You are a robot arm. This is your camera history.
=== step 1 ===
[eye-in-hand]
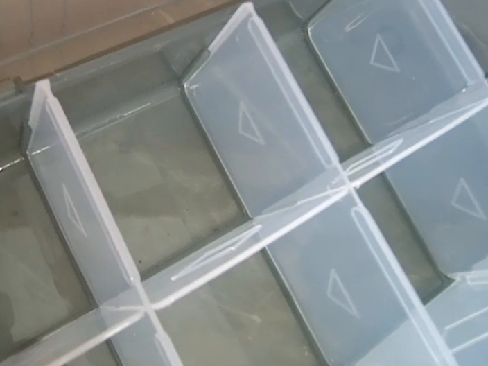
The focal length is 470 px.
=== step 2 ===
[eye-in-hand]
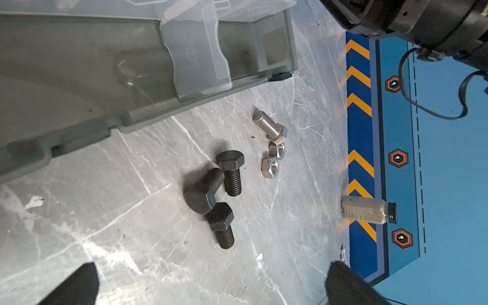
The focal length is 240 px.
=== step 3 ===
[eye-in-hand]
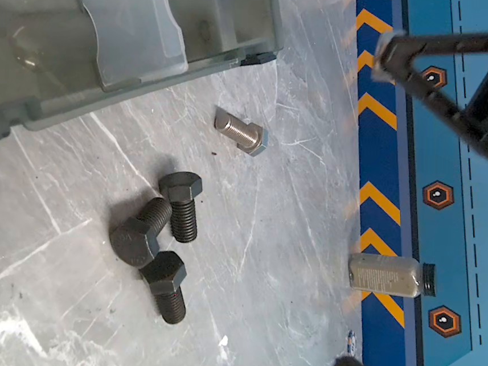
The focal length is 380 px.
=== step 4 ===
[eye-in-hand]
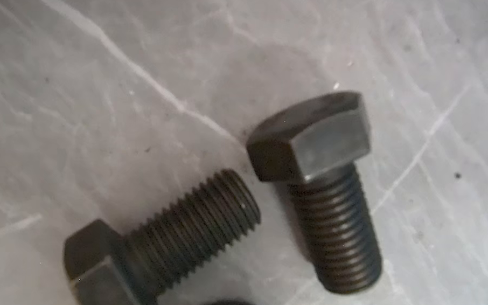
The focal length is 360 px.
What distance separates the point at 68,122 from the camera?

Approximately 8.5 cm.

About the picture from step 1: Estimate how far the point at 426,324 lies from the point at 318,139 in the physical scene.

Best guess: 5.7 cm.

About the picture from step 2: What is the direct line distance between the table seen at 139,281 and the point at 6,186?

10.3 cm or so.

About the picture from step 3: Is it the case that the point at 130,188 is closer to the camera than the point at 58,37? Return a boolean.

false

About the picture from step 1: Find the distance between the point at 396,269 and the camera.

15.5 cm, roughly.

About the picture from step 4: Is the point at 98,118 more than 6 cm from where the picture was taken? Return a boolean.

true

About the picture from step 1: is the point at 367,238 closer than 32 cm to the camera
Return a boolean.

true

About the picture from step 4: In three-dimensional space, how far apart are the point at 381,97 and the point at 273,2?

Best guess: 3.5 cm.

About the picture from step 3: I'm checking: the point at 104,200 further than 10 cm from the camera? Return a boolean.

true

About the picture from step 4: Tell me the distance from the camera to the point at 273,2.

About 9.1 cm.

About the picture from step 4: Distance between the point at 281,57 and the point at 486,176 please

~6.2 cm

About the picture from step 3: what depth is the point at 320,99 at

55.8 cm from the camera.

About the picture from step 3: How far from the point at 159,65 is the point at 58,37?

Around 5.3 cm.

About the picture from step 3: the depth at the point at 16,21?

I'd say 14.8 cm.

